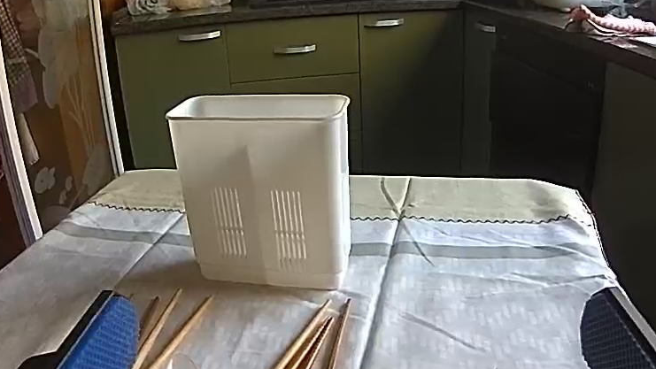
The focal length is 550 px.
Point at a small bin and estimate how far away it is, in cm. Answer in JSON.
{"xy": [260, 165], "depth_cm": 42.2}
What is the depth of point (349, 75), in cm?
197.0
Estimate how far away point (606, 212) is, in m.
1.190
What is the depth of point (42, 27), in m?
1.179
